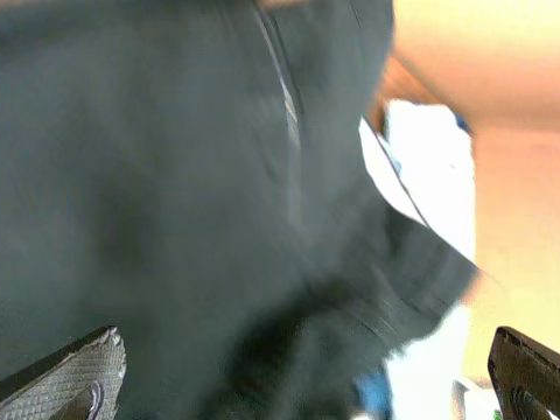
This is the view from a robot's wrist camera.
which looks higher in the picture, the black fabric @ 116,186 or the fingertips the black fabric @ 116,186
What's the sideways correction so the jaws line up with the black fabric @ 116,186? 9.9 cm left
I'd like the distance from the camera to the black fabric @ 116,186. ~19.3 cm
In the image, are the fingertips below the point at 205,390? no
